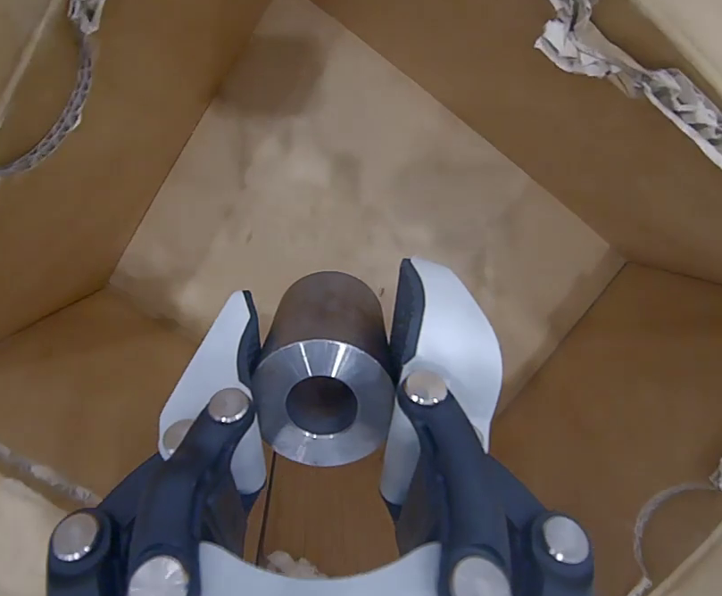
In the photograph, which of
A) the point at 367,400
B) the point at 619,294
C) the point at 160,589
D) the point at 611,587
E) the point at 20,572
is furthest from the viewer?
the point at 619,294

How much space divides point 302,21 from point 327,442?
24.4 centimetres

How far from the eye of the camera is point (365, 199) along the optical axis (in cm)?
27.9

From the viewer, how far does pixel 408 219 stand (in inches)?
11.26

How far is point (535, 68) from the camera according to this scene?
0.162 m

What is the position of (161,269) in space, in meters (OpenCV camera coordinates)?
(-0.134, -0.015, 0.279)

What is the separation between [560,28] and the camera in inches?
4.94

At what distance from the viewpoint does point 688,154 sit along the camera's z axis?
0.150 meters

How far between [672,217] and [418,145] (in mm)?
143

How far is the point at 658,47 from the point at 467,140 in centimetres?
15.6

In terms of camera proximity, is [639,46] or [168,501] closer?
[168,501]

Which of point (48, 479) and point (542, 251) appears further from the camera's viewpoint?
point (542, 251)

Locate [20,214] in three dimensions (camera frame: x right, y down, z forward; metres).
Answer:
(-0.121, -0.028, 0.142)

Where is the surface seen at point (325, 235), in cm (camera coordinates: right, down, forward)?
(-2.6, -3.8, 28.4)

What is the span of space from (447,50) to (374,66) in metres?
0.075

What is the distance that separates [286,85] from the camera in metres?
0.254

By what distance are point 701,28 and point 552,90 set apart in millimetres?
56

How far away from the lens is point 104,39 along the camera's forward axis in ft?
0.410

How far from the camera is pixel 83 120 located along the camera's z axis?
0.141 meters

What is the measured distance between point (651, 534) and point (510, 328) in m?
0.145

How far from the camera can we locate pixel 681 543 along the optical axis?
19.1 cm

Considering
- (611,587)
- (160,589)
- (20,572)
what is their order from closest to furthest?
(160,589)
(20,572)
(611,587)

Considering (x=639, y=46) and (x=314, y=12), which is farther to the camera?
(x=314, y=12)
